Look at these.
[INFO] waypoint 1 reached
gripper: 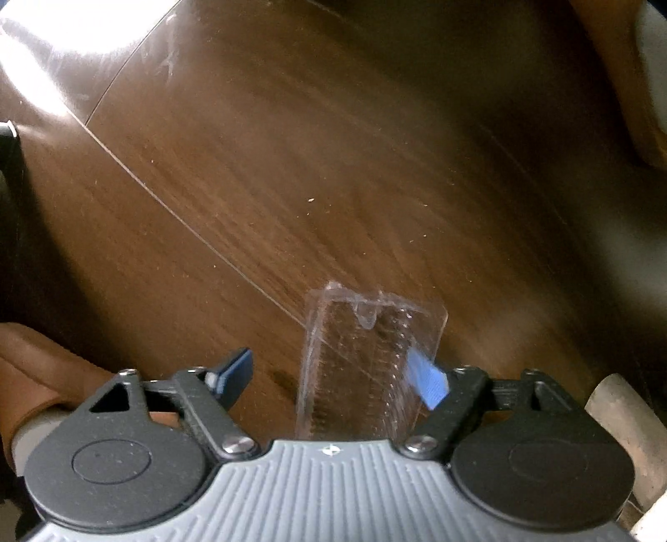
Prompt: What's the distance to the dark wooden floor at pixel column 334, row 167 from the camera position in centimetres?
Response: 14.2

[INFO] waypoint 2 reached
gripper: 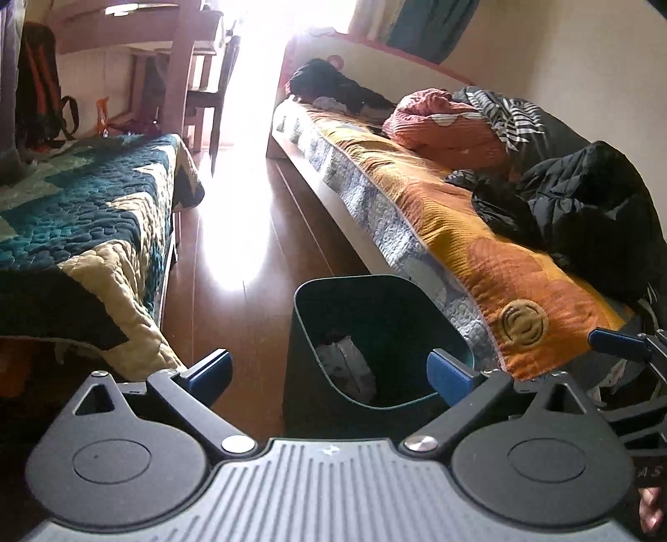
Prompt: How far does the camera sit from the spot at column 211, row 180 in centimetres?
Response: 136.8

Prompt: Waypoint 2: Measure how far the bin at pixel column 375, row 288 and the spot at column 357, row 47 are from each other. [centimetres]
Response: 184.0

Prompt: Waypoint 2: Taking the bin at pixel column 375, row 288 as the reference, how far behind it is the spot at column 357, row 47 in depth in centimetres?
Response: 110.0

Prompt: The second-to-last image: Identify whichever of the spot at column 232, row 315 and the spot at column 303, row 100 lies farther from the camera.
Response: spot at column 232, row 315

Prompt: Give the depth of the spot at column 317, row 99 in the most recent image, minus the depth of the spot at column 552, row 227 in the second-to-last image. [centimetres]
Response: 121.9

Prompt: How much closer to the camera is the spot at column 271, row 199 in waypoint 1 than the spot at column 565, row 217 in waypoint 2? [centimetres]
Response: 27.2

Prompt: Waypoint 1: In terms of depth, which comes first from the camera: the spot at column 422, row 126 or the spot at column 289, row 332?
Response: spot at column 422, row 126

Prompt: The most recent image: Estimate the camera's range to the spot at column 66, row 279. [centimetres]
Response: 21.7

